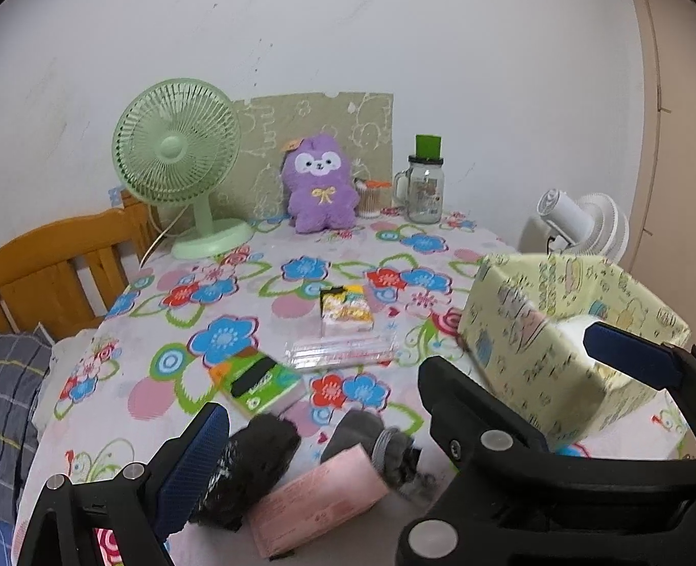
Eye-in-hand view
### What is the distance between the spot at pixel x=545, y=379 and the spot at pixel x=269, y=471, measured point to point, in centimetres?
19.1 cm

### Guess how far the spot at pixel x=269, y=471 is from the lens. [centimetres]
16.9 cm

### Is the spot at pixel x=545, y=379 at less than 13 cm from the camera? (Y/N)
N

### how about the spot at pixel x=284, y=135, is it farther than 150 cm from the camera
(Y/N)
N

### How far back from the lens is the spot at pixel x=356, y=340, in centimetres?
28.0 cm

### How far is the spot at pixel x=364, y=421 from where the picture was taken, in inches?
7.6 in

